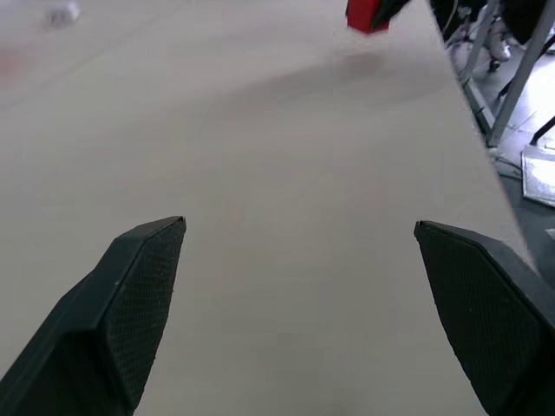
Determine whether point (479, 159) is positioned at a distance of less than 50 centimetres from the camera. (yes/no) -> yes
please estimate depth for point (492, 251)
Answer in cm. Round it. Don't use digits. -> seven centimetres
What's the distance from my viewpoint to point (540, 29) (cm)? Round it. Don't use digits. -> one hundred centimetres
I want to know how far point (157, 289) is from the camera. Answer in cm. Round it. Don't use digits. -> eight centimetres
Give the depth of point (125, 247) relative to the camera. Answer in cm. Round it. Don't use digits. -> seven centimetres
